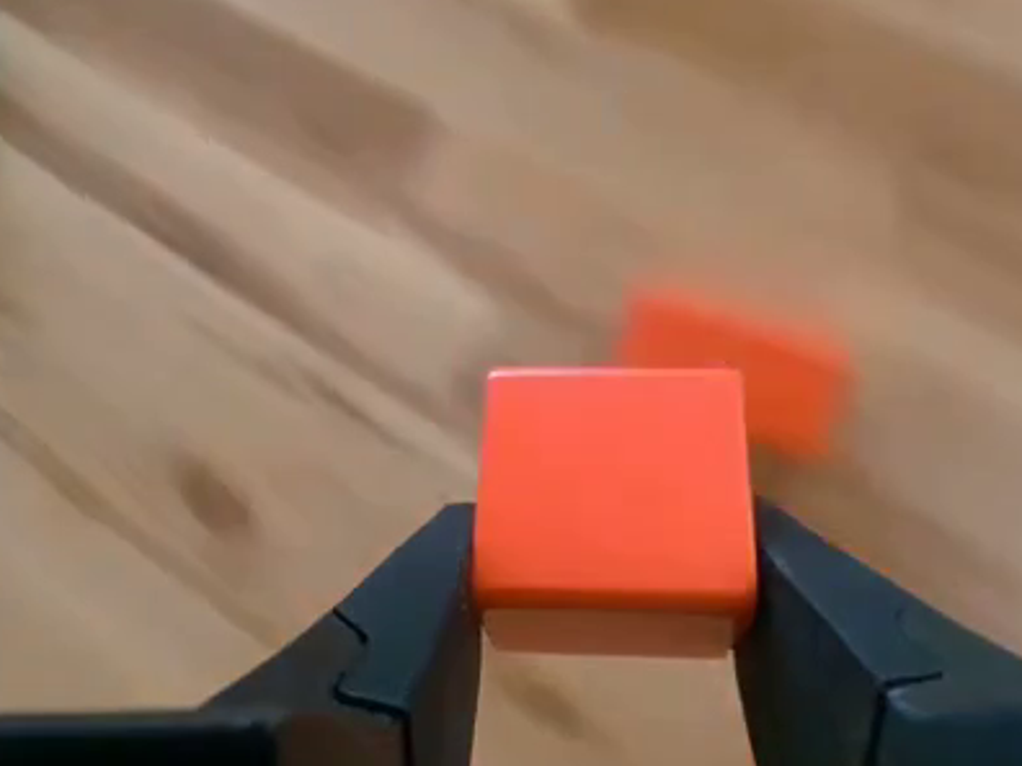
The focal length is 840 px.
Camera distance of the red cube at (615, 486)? Around 9.0 cm
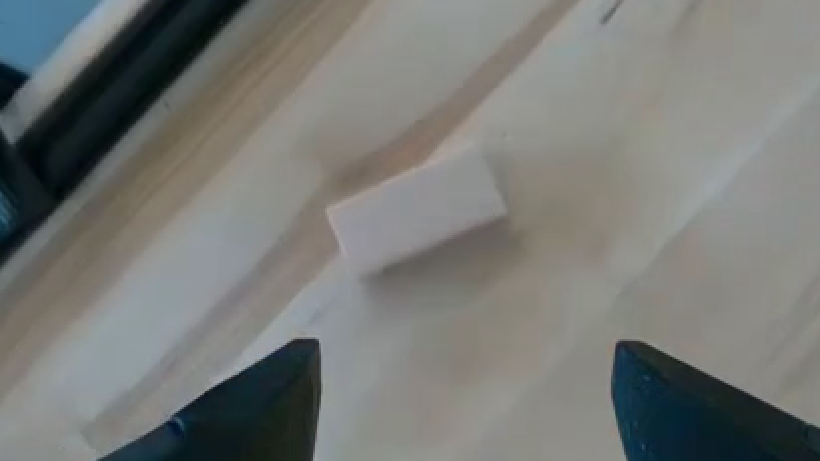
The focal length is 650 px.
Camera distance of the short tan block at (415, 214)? Around 23.6 cm
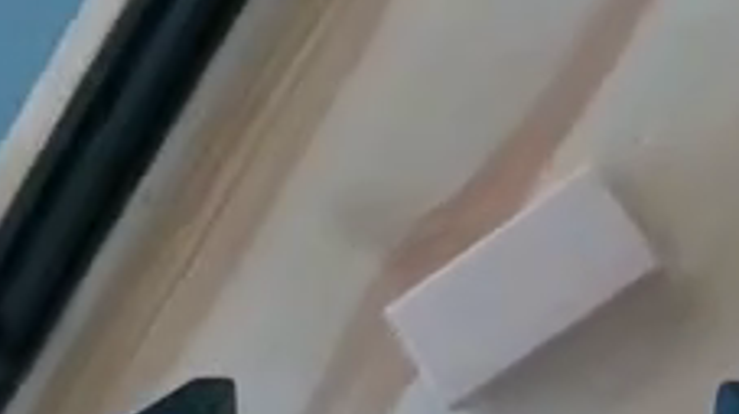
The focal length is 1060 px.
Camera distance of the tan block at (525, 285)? Around 24.6 cm
